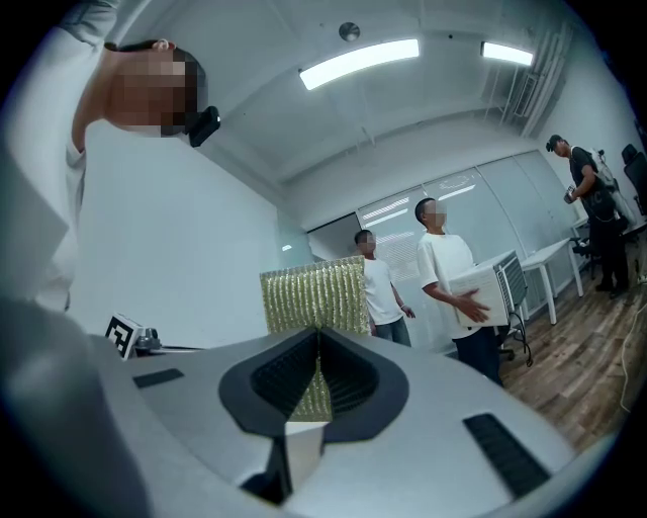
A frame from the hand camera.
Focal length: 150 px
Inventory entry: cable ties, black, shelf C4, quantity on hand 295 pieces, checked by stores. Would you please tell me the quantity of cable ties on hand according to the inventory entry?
The entry lists 295 pieces on hand.

Depth to pixel (350, 128), please.
2.05 m

Which is further off, the gold-green scrubber seen at (313, 296) or pixel (291, 245)?
Pixel (291, 245)

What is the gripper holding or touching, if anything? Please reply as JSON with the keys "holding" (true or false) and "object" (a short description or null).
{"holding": true, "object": "shiny gold-green item with a ribbed texture"}

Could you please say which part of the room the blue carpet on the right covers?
The floor is brown and wood-look, not blue carpet.

What is the distance between pixel (331, 210) and the gold-green scrubber seen at (313, 296), measured point to point?
2.51 m

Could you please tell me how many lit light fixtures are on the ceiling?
There are two lit light fixtures on the ceiling.

Which object lies further away from the lens, pixel (337, 278) or pixel (397, 141)?
Pixel (397, 141)

